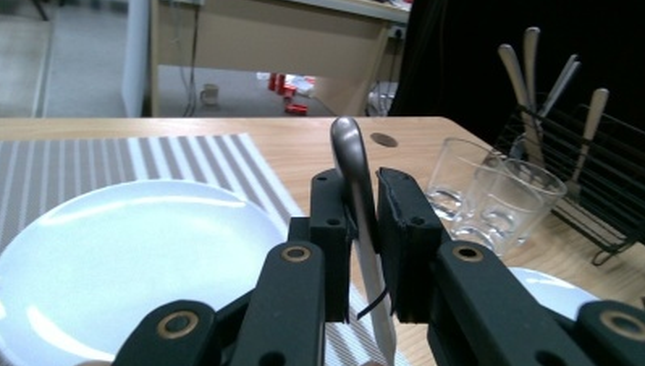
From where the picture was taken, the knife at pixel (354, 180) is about 8.9 cm away.
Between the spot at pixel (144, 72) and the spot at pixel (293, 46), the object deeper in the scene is the spot at pixel (293, 46).
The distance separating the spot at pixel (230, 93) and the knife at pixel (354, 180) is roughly 234.1 cm.
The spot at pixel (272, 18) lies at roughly 160.5 cm from the camera.
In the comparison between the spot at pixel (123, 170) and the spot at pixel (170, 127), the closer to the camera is the spot at pixel (123, 170).
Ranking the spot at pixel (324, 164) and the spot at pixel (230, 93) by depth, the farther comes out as the spot at pixel (230, 93).
